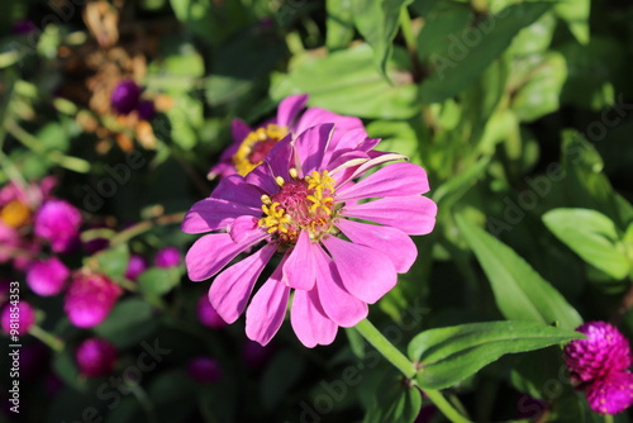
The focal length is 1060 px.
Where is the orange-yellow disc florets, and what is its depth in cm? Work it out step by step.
Pixel: (300, 207)
Endpoints: (262, 227), (333, 189)
Span in the image = √((333 − 262)² + (227 − 189)²) = 81 px
True span ≈ 2.0 cm
Distance = focal length × true span ÷ span in the image = 1060 × 2.0 ÷ 81 = 26.2 cm
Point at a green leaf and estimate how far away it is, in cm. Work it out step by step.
Pixel: (476, 347)
Endpoints: (412, 359), (580, 333)
Span in the image = √((580 − 412)² + (359 − 333)²) = 170 px
True span ≈ 4.2 cm
Distance = focal length × true span ÷ span in the image = 1060 × 4.2 ÷ 170 = 26.2 cm
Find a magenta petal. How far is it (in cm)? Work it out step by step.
Pixel: (398, 213)
Endpoints: (343, 209), (434, 217)
Span in the image = √((434 − 343)² + (217 − 209)²) = 91 px
True span ≈ 2.2 cm
Distance = focal length × true span ÷ span in the image = 1060 × 2.2 ÷ 91 = 25.6 cm
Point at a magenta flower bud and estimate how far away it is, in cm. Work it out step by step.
Pixel: (90, 299)
Endpoints: (71, 322), (109, 279)
Span in the image = √((109 − 71)² + (322 − 279)²) = 57 px
True span ≈ 2.1 cm
Distance = focal length × true span ÷ span in the image = 1060 × 2.1 ÷ 57 = 39.1 cm
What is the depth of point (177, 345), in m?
0.418
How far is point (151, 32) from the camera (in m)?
0.497
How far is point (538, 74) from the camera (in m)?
0.379
